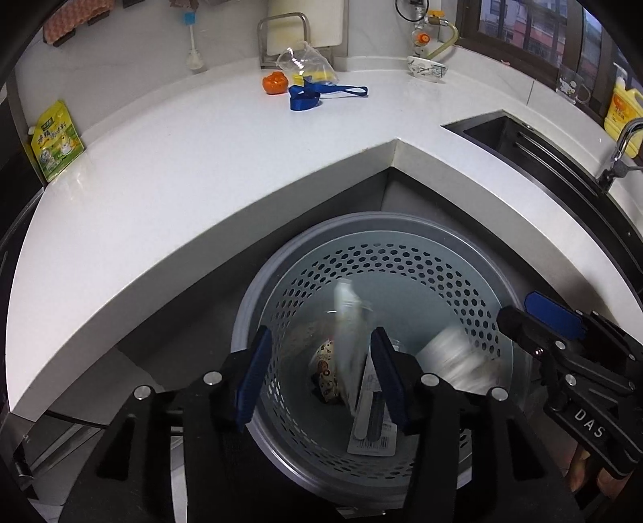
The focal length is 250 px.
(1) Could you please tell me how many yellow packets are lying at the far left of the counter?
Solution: Just one.
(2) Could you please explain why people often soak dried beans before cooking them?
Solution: Soaking softens dried beans, so they cook faster and more evenly.
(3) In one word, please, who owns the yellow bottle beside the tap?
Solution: I'm afraid I can't tell who owns it from a photo.
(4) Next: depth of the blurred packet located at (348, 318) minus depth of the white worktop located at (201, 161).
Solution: Along the viewing axis, the blurred packet located at (348, 318) lies beyond the white worktop located at (201, 161) by 5.6 in.
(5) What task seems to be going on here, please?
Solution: Putting items into a grey bin.
